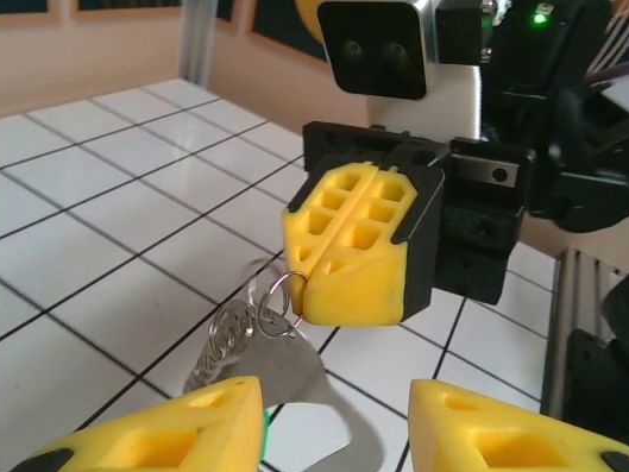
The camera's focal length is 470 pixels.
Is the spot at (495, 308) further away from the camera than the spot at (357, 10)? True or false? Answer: True.
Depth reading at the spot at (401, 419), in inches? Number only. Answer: 15.2
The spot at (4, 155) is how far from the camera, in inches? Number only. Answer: 21.1
